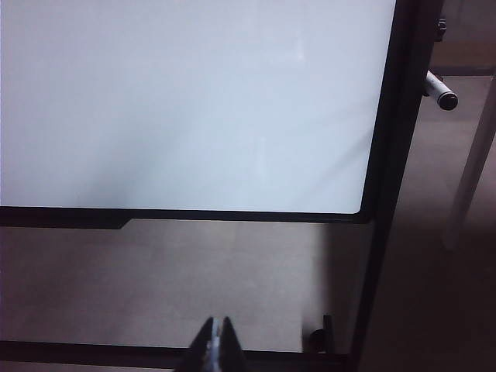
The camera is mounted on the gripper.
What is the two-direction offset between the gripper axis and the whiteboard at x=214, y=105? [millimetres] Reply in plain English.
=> It's 40 mm left and 46 mm down in the gripper's frame.
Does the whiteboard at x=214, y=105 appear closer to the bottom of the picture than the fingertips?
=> No.
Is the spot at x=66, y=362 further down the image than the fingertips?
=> Yes.
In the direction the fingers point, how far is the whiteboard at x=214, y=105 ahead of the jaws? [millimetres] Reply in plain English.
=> About 314 mm along the axis.
